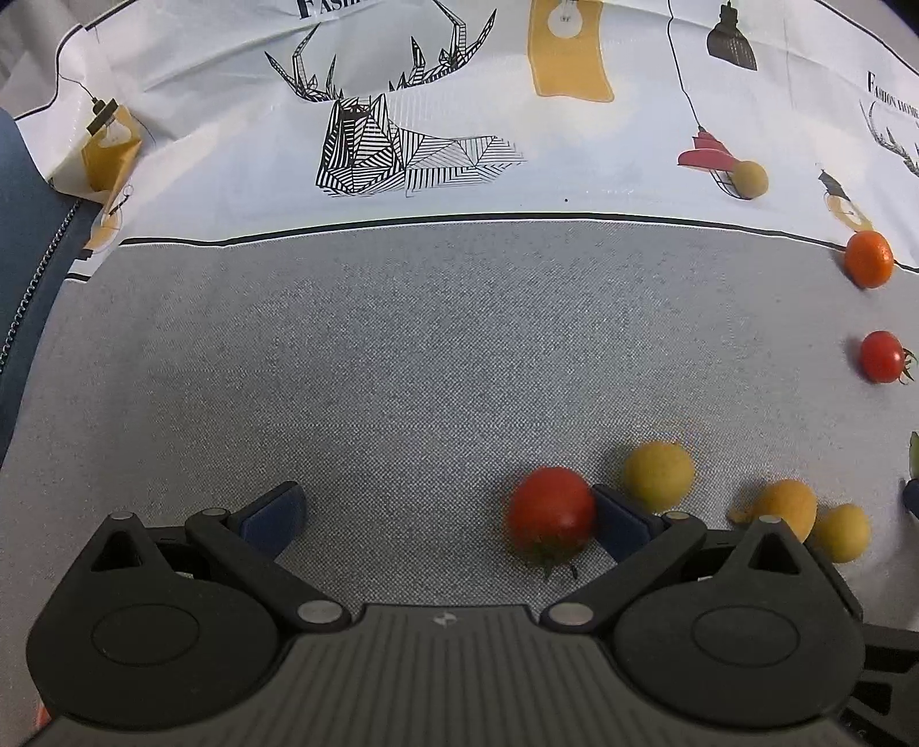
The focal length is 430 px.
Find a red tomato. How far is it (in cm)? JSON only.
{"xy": [553, 512], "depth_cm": 12.9}
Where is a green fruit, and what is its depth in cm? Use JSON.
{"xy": [659, 470], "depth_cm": 13.7}
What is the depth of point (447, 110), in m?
0.248
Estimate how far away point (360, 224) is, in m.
0.214
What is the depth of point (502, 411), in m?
0.164
